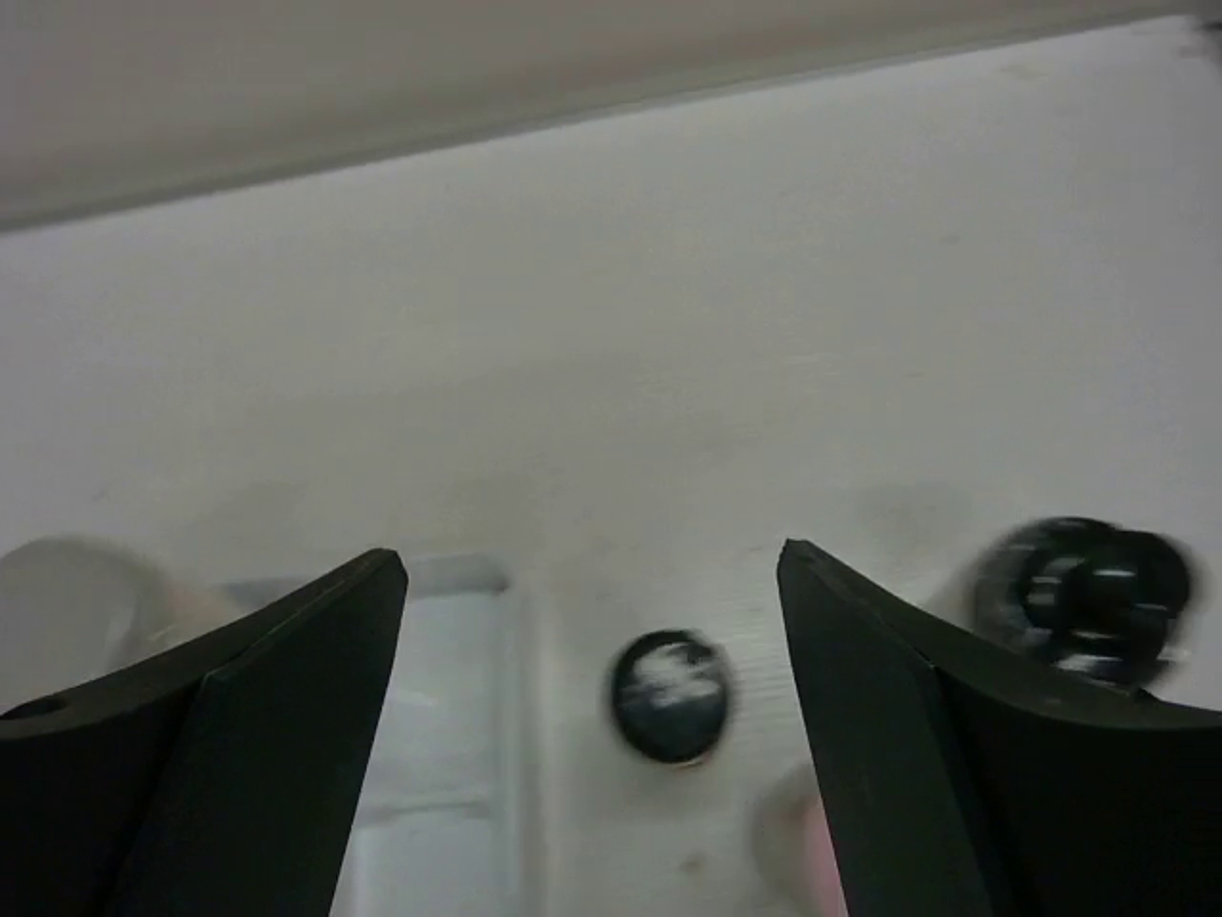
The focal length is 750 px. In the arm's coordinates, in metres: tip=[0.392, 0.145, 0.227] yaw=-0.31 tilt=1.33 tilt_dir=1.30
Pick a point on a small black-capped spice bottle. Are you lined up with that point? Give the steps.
Small black-capped spice bottle: pixel (673, 677)
Spot straight below the gripper: (648, 670)
Error right in the picture ≈ 0.008 m
Error up in the picture ≈ -0.003 m
Picture right, in the arm's axes = (cos(yaw), sin(yaw)) = (cos(-0.31), sin(-0.31)) = (0.952, -0.305)
Picture up, in the arm's axes = (-sin(yaw), cos(yaw)) = (0.305, 0.952)
Move = error right × picture right + error up × picture up = 0.008 × (0.952, -0.305) + (-0.003) × (0.305, 0.952) = (0.007, -0.005) m
New position = tip + move = (0.392, 0.145) + (0.007, -0.005) = (0.399, 0.140) m
Distance to move = √(0.007² + (-0.005)²) = 0.009 m
Lined up (within 0.02 m)? 0.009 < 0.02, so yes
